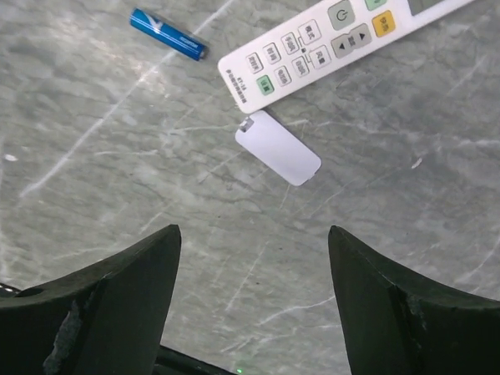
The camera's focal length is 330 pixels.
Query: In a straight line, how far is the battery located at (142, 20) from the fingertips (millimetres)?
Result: 136
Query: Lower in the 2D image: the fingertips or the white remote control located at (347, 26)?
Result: the fingertips
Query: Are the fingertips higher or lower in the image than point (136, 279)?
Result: higher
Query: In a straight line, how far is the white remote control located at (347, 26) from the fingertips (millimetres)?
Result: 119
